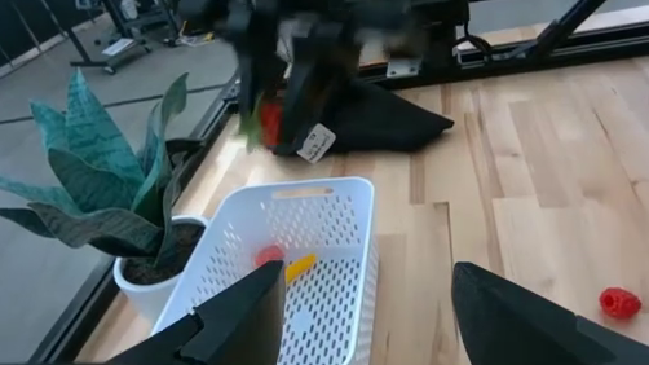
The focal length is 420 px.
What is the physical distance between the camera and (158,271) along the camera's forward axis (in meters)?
0.443

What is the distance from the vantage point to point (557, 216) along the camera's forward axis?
0.482 meters

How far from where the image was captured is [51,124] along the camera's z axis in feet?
1.359

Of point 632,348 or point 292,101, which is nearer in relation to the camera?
point 632,348

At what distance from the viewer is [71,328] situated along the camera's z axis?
19.17 inches

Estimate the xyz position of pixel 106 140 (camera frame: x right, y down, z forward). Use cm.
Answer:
(-21.0, -4.0, 40.8)

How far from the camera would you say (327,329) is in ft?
1.323

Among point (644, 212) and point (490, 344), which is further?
point (644, 212)

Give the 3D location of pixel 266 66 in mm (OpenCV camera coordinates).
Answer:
(-41, -82, 305)

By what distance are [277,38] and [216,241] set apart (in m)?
0.215

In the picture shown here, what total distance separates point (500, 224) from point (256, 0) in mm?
368

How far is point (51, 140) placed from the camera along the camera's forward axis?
407mm

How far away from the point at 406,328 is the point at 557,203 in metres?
0.250

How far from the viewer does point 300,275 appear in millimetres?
472

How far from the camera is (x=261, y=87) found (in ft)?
0.995

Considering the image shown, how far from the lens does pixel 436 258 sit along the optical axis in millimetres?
469

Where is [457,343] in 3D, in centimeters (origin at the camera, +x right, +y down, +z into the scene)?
(12.3, 14.9, 37.6)

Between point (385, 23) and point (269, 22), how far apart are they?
0.083 meters

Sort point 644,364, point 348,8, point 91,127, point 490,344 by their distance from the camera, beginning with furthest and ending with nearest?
point 91,127, point 348,8, point 490,344, point 644,364

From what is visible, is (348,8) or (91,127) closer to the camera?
(348,8)

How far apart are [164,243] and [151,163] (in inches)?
3.19

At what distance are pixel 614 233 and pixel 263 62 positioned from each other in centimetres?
40.8

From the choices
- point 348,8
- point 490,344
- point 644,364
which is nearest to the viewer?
point 644,364
